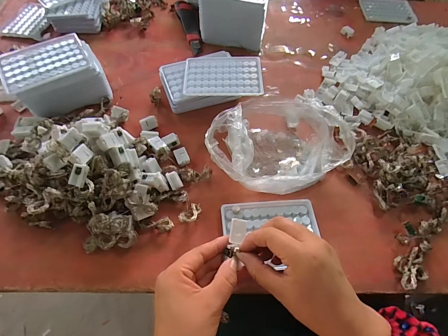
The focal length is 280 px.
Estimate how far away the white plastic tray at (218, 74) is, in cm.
47.1
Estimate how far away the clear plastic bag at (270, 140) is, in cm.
43.6
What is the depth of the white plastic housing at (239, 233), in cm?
31.2
